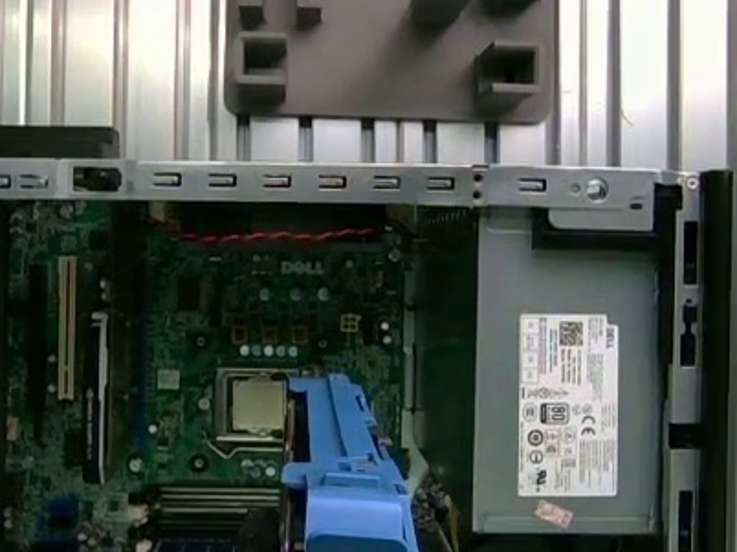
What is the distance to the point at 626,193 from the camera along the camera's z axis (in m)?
0.31

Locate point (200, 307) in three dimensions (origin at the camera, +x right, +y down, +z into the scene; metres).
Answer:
(-0.103, 0.019, 0.438)

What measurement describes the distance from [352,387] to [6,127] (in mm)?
200

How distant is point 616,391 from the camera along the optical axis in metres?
0.32

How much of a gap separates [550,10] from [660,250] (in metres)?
0.22

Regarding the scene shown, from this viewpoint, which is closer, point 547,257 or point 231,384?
point 547,257

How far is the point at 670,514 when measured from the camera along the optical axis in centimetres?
31.5

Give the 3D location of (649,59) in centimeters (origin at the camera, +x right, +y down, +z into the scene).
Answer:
(18.1, -14.1, 48.4)

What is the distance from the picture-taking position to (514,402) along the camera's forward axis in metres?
0.32

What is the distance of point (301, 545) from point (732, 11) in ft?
1.60

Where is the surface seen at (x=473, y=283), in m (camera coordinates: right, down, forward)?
(0.045, 0.003, 0.319)

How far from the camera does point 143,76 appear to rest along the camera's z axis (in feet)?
1.46

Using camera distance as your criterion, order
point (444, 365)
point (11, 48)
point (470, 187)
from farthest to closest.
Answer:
point (11, 48) → point (444, 365) → point (470, 187)

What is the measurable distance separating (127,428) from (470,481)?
19.4 centimetres

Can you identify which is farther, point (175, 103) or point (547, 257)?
point (175, 103)

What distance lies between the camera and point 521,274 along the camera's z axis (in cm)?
31.5

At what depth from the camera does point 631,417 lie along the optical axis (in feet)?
1.05

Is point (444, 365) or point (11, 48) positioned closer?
point (444, 365)

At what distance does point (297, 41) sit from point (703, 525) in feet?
1.10

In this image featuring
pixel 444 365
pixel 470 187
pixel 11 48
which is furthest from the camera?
pixel 11 48

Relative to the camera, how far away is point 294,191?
28.9 centimetres

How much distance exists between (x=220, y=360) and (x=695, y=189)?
274mm

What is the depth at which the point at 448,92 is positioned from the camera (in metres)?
0.46
